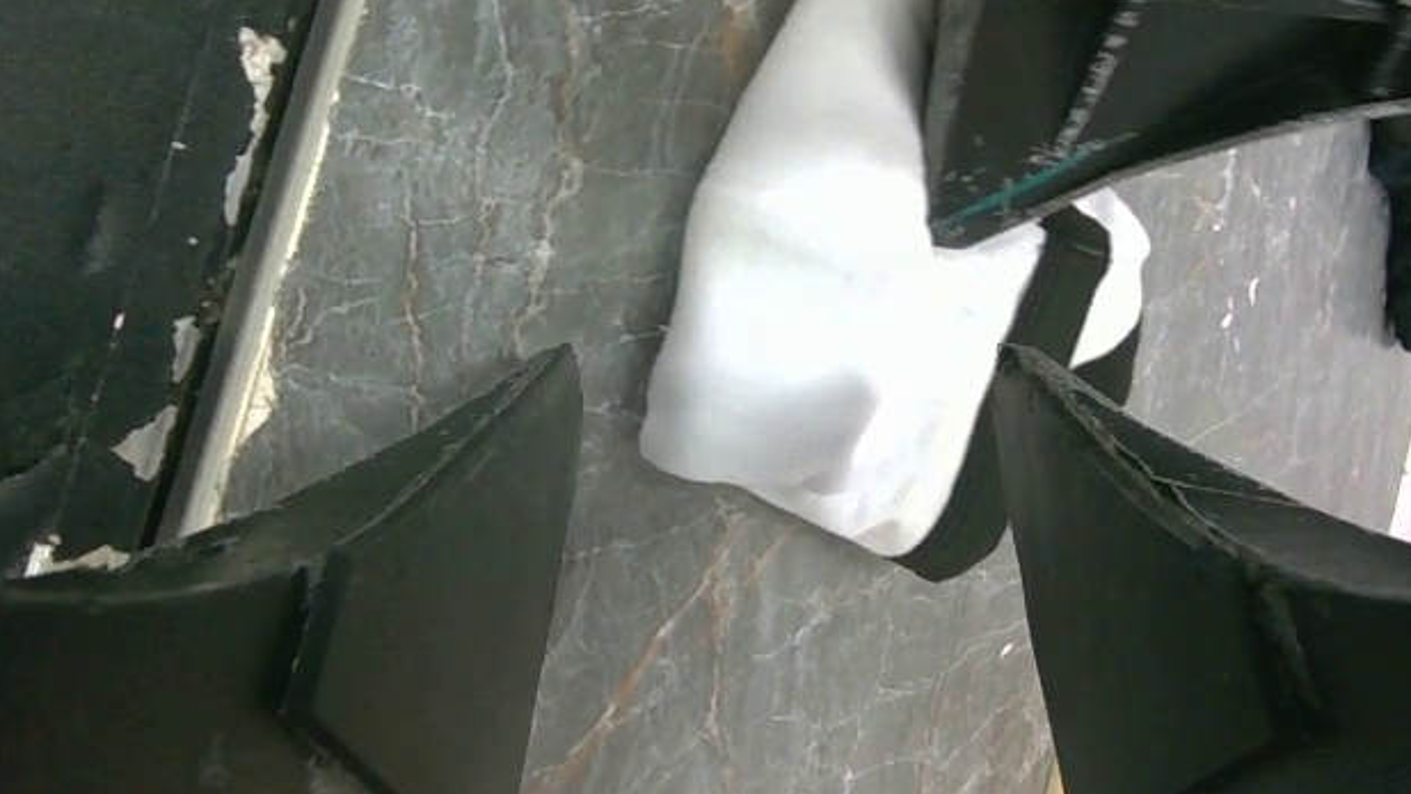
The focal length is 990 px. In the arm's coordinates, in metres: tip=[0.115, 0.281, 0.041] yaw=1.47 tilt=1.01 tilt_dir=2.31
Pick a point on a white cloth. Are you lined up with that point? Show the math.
White cloth: pixel (840, 326)
Spot straight below the gripper: (685, 335)
Error right in the image ~ 0.026 m
Error up in the image ~ -0.001 m
Image right, in the arm's axes = (cos(yaw), sin(yaw)) = (cos(1.47), sin(1.47)) = (0.101, 0.995)
Image up, in the arm's axes = (-sin(yaw), cos(yaw)) = (-0.995, 0.101)
Move = error right * image right + error up * image up = 0.026 * (0.101, 0.995) + (-0.001) * (-0.995, 0.101) = (0.004, 0.026) m
Goal = tip + move = (0.115, 0.281) + (0.004, 0.026) = (0.119, 0.307) m
Distance to move = sqrt(0.004**2 + 0.026**2) = 0.026 m
Lined up (within 0.02 m)? 0.026 >= 0.02, so no
